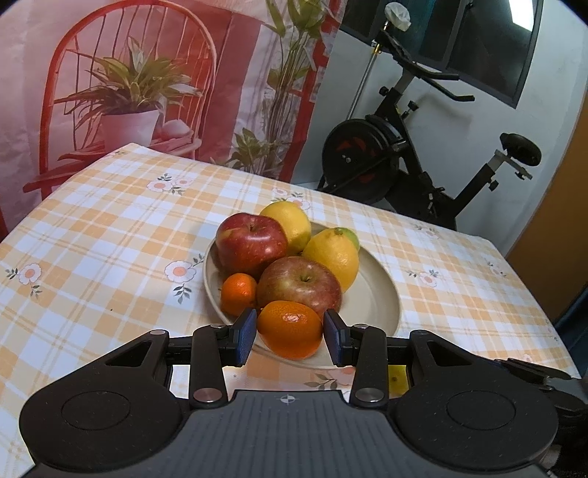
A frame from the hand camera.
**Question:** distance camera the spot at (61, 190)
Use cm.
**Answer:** about 29.2 centimetres

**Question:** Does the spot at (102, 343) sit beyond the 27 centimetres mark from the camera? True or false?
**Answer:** false

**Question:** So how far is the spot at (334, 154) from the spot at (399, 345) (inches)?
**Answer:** about 58.6 inches

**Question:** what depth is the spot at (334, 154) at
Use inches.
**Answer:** about 57.4 inches

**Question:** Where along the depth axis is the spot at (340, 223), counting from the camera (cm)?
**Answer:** about 41.6 centimetres

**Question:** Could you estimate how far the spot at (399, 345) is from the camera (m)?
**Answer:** about 0.096 metres

